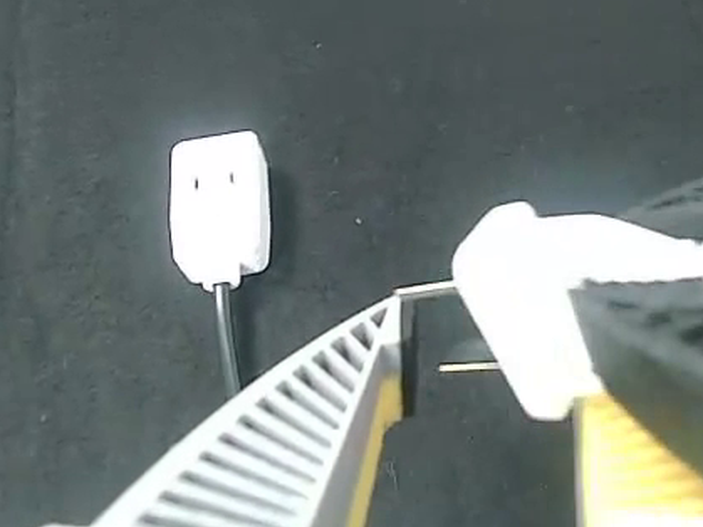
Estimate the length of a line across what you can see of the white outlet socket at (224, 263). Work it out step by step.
Physical size ≈ 3.1 cm
Edge pixels: (175, 263), (269, 263)
Size in pixels = 269 − 175 = 94 px
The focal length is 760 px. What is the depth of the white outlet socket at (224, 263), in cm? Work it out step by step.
Distance = focal length × physical size / size in pixels = 760 × 3.1 / 94 = 25.1 cm
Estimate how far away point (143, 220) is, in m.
0.29
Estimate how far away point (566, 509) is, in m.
0.22
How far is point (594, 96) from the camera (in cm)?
31.7
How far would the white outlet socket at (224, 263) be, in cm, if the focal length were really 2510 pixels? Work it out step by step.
Distance = focal length × physical size / size in pixels = 2510 × 3.1 / 94 = 82.8 cm
